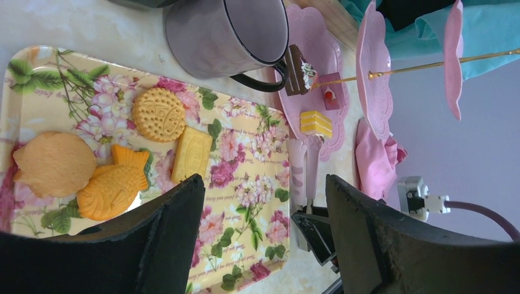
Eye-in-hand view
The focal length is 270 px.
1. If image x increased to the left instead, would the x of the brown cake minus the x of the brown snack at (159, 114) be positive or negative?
negative
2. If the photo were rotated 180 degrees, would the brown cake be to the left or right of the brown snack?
left
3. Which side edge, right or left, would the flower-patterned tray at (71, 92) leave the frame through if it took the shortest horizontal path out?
left
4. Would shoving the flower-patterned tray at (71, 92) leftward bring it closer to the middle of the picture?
no
